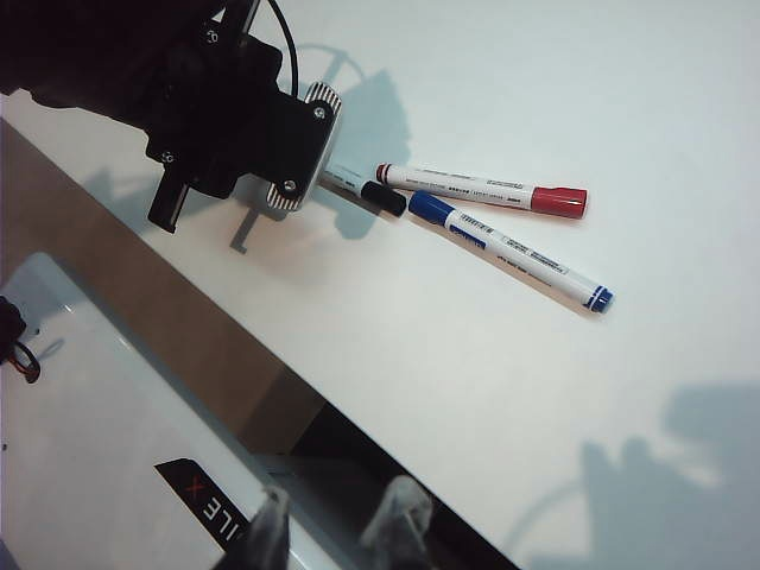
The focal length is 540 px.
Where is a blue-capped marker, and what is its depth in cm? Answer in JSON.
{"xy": [589, 293], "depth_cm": 31.5}
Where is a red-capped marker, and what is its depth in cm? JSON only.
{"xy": [565, 202], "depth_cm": 33.2}
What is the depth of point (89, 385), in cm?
45.9
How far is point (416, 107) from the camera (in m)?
0.402
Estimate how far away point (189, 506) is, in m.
0.400
